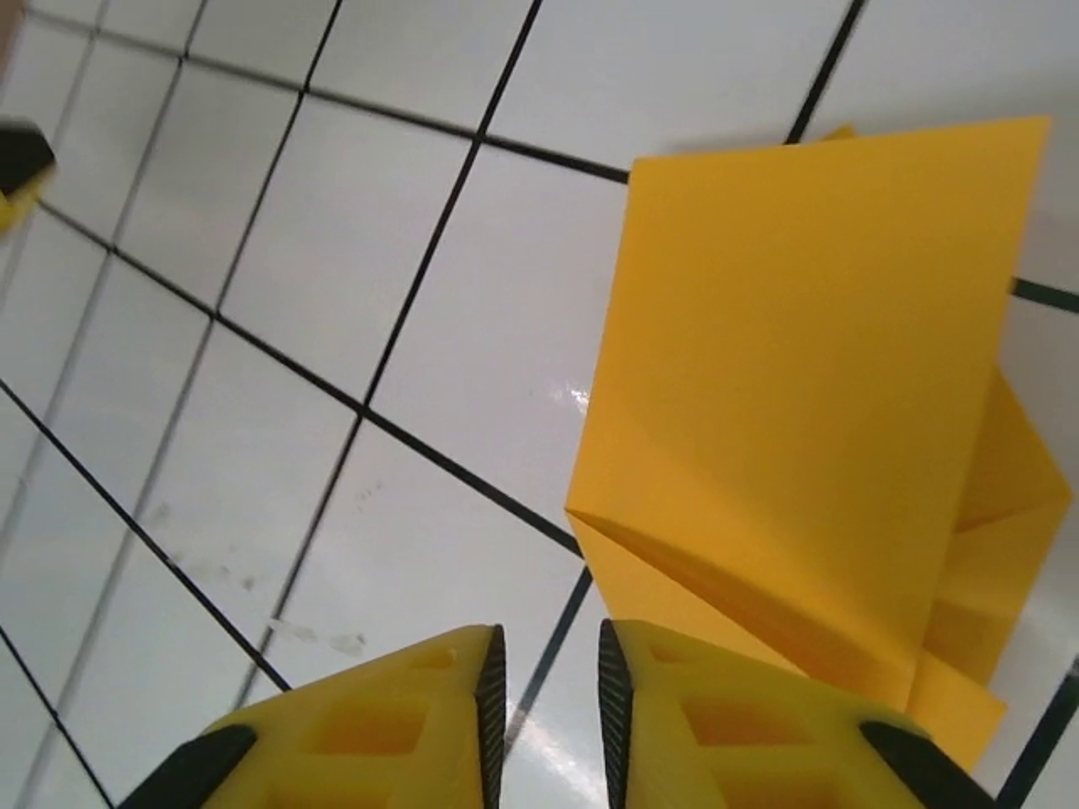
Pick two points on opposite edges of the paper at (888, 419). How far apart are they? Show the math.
Real span ≈ 10.2 cm
Opposite edges: (599, 361), (1047, 451)
Span in the image = √((1047 - 599)² + (451 - 361)²) = 457 px
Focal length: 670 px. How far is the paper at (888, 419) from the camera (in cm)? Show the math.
Distance from the camera = focal length × real span / span in the image = 670 × 10.2 / 457 = 15.0 cm
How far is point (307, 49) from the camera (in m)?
0.272
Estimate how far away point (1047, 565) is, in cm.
13.2
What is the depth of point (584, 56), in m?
0.204
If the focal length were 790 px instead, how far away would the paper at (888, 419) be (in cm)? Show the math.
Distance from the camera = focal length × real span / span in the image = 790 × 10.2 / 457 = 17.6 cm
